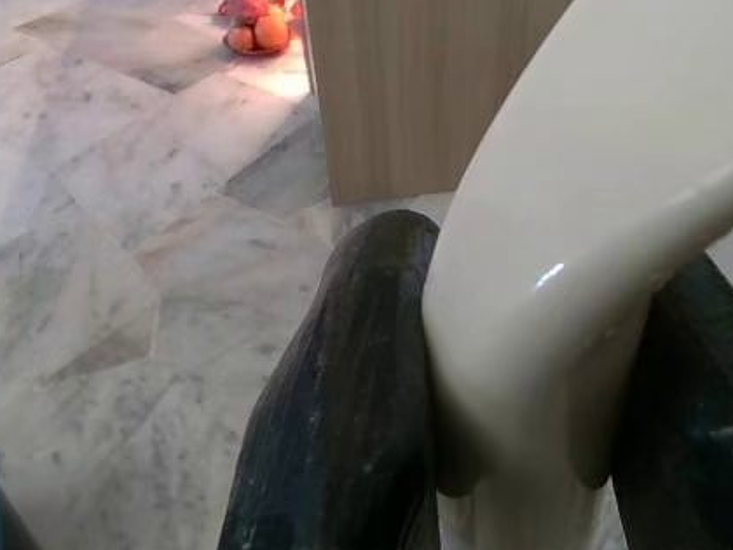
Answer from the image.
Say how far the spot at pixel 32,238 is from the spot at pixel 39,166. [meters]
0.2 m

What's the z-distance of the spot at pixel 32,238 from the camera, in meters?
1.2 m

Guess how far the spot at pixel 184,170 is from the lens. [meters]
1.4 m

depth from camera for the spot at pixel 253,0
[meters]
1.6 m

